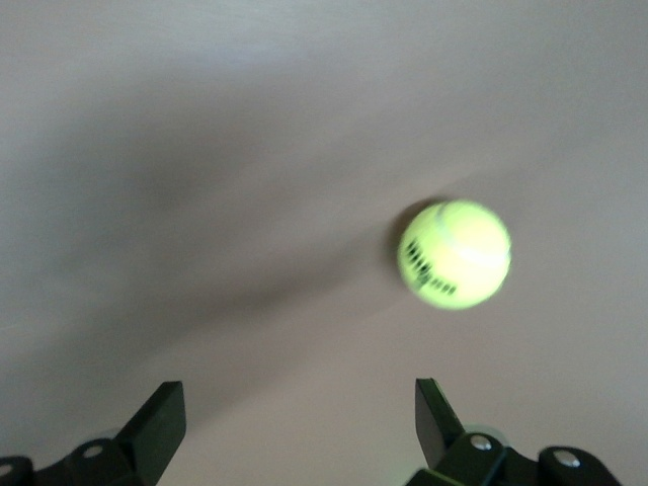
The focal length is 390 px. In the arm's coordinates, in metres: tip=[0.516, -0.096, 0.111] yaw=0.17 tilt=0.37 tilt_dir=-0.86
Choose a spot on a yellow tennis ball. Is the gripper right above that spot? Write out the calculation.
Yellow tennis ball: at (456, 245)
Where the gripper would land: (274, 261)
Gap right in the image ≈ 0.105 m
Gap up in the image ≈ 0.024 m
Image right, in the arm's axes = (cos(yaw), sin(yaw)) = (cos(0.17), sin(0.17)) = (0.986, 0.169)
Image up, in the arm's axes = (-sin(yaw), cos(yaw)) = (-0.169, 0.986)
Move = gap right × image right + gap up × image up = 0.105 × (0.986, 0.169) + 0.024 × (-0.169, 0.986) = (0.099, 0.041) m
Goal = tip + move = (0.516, -0.096) + (0.099, 0.041) = (0.615, -0.055) m
Distance to move = √(0.099² + 0.041²) = 0.107 m
Lined up (within 0.02 m)? 0.107 ≥ 0.02, so no
